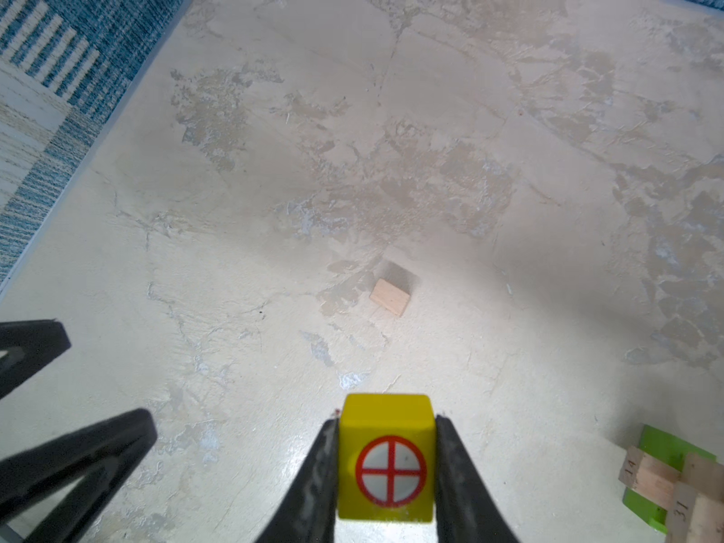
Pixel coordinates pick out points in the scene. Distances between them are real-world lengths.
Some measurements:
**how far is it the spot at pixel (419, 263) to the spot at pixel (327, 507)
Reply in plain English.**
About 22.5 cm apart.

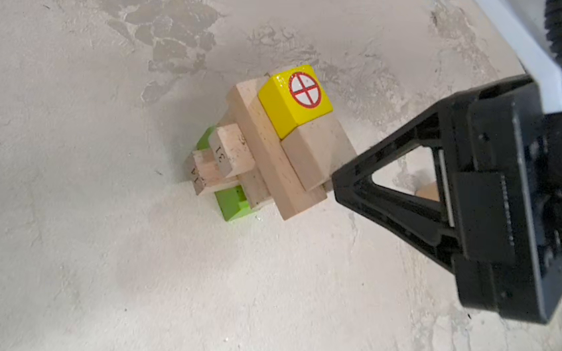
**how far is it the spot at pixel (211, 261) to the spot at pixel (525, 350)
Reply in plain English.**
About 32.2 cm apart.

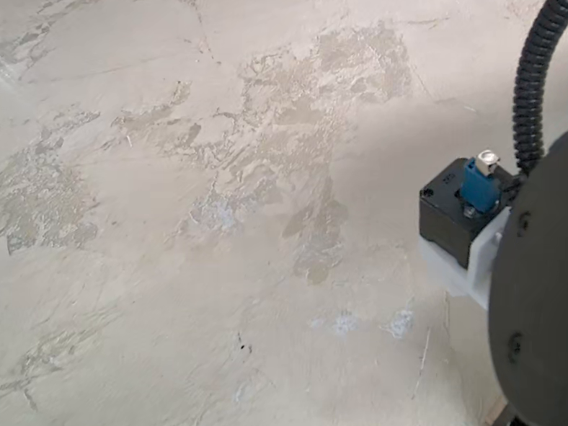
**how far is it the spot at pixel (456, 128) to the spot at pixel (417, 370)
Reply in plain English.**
About 16.6 cm apart.

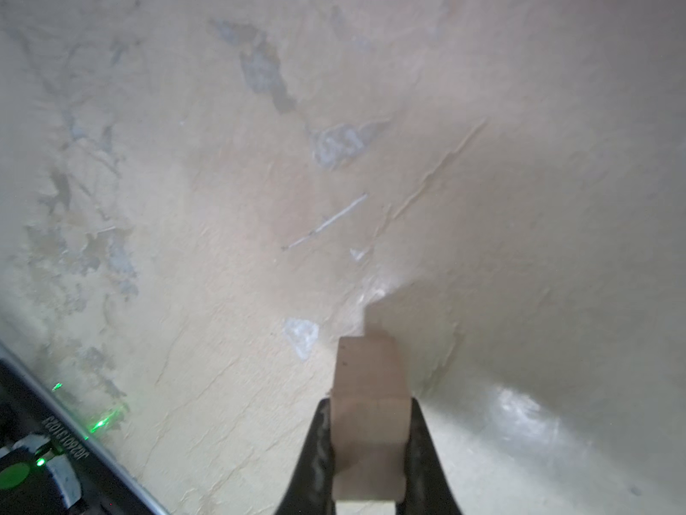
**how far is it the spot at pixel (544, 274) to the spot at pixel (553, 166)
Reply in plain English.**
About 2.8 cm apart.

